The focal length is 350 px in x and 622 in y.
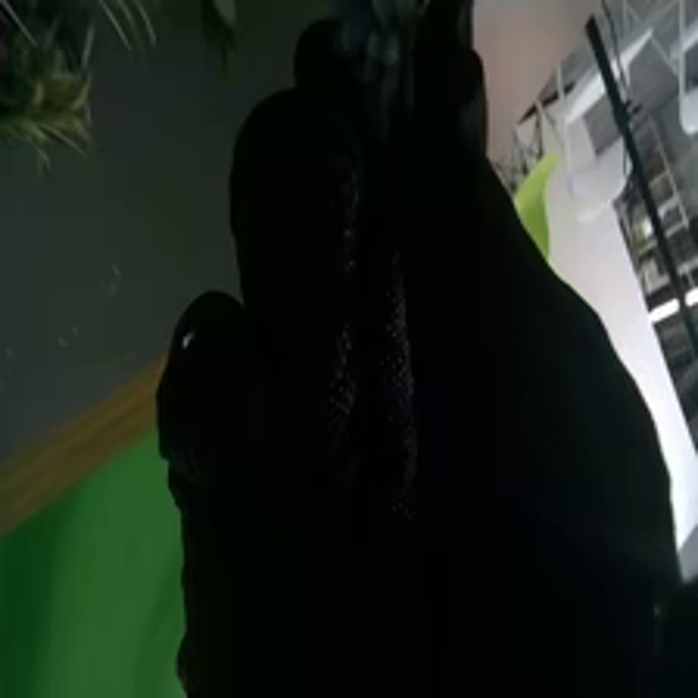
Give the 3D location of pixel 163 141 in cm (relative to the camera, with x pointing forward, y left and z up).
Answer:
(15.8, 8.6, 5.2)

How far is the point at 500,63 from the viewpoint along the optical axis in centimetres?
28.8

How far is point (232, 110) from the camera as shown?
17.0 centimetres

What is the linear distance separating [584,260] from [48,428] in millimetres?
3102

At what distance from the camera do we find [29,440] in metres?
0.258

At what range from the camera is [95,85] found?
12.7 cm

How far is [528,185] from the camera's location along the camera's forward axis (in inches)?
96.38

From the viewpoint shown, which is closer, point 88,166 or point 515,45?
point 88,166

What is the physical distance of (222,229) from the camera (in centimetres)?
22.5

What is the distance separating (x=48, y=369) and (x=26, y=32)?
16.2cm

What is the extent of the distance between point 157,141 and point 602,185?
2.496 metres

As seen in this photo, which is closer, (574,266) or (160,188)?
(160,188)

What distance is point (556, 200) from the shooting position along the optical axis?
8.322 ft

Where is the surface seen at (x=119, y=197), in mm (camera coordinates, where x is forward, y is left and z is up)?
(166, 110, 40)

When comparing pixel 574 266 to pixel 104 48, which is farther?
pixel 574 266

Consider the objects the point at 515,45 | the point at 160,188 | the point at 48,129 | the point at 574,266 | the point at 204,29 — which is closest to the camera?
the point at 48,129

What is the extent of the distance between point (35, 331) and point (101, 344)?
40 mm

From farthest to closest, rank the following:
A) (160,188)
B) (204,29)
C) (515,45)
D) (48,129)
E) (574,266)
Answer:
(574,266)
(515,45)
(160,188)
(204,29)
(48,129)

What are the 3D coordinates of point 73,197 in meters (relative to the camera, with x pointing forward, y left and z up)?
(0.151, 0.121, 0.036)

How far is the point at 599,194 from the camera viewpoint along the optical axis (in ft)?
6.774

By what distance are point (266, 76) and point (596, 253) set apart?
318.1 cm

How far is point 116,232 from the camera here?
177 millimetres

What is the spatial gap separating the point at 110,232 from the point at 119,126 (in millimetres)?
46
